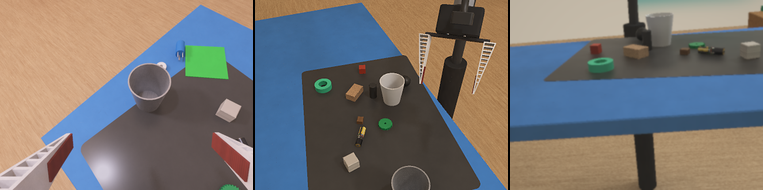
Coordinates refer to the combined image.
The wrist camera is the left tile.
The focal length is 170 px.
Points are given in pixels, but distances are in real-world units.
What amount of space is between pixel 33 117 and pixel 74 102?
13.05 inches

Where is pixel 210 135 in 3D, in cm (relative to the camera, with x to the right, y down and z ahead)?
(18.8, 9.0, 38.1)

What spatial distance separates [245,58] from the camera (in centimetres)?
46.4

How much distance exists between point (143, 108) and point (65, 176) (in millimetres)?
958

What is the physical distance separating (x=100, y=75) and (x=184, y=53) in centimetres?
101.1

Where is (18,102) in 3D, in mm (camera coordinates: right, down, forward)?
(-877, 59, 1374)

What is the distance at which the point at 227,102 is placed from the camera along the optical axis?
377 millimetres

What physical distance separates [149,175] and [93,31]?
1566 millimetres

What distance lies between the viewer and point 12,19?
1.854m

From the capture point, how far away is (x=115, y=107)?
1.418 feet

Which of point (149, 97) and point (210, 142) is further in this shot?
point (149, 97)

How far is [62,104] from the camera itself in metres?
1.328

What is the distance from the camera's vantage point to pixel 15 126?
1.279 meters

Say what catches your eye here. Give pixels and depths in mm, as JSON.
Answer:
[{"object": "tile", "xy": [206, 62], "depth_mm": 466}, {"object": "cup", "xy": [149, 85], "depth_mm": 423}, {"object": "block", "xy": [228, 110], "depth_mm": 369}, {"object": "plug", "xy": [180, 49], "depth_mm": 459}]

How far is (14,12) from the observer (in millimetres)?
1907

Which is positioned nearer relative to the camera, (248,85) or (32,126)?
(248,85)

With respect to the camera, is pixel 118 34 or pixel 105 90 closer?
pixel 105 90

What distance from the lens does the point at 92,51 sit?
1544 mm
